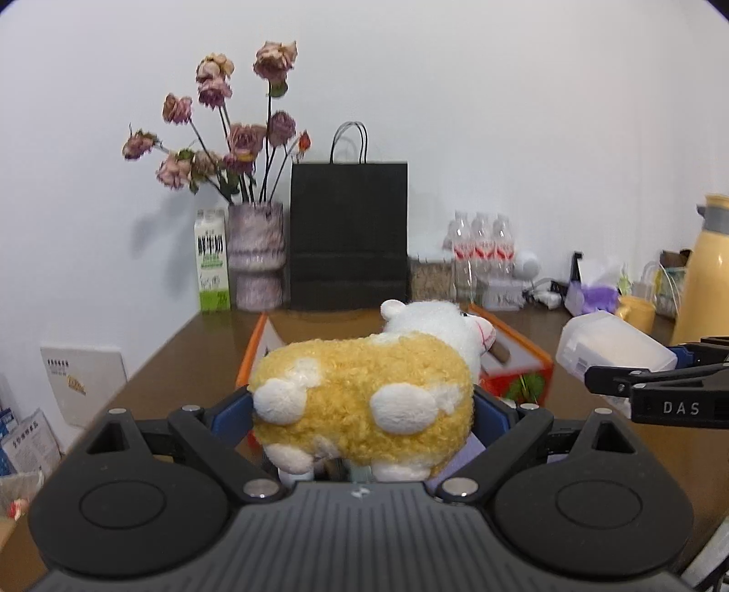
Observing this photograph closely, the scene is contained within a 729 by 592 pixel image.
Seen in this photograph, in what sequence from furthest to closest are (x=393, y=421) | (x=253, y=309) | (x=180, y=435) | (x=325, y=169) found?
(x=253, y=309)
(x=325, y=169)
(x=393, y=421)
(x=180, y=435)

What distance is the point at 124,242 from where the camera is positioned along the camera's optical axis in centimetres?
77.0

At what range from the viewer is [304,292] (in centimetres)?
73.8

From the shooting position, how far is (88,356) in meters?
0.835

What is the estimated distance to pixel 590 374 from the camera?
0.605ft

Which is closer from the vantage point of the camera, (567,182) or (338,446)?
(338,446)

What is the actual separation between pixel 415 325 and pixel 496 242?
75.6 cm

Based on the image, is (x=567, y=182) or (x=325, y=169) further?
(x=567, y=182)

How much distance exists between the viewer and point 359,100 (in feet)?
2.414

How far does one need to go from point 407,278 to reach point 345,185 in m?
0.248

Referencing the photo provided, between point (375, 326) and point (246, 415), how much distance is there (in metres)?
0.394

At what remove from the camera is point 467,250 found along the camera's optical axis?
80.5 centimetres

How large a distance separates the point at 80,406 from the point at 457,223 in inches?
54.69

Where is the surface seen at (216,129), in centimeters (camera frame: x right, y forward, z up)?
(-36.8, 72.2, 44.4)

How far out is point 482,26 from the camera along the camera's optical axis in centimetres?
68.6

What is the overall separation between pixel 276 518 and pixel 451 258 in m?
0.757

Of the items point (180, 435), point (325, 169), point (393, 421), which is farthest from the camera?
point (325, 169)

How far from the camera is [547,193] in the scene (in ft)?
2.746

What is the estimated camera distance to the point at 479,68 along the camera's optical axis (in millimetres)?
727

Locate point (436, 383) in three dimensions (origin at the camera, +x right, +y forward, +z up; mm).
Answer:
(25, 114, -27)

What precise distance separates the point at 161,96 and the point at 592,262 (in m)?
1.196

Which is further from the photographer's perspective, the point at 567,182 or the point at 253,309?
the point at 567,182

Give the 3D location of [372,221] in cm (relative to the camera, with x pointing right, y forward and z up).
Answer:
(2.1, 71.5, 17.8)
